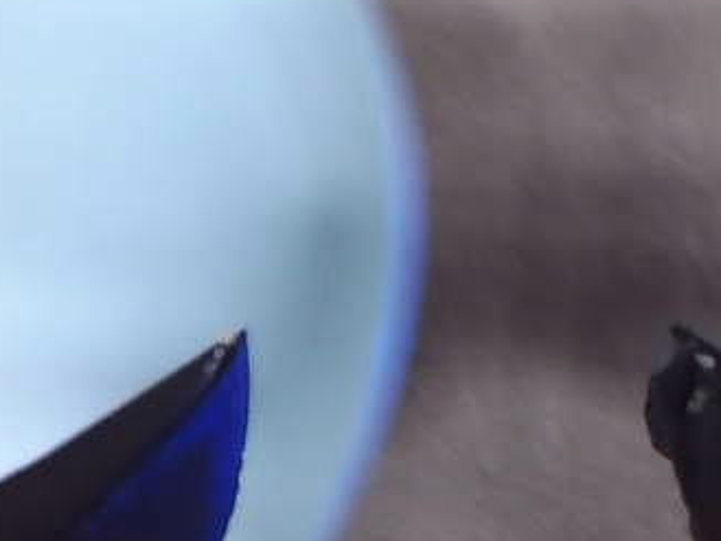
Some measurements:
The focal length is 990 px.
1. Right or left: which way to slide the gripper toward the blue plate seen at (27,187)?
left
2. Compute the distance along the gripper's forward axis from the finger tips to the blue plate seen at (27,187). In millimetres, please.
123 mm
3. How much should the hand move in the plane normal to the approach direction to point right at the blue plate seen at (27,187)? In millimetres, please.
110 mm to the left, 24 mm down
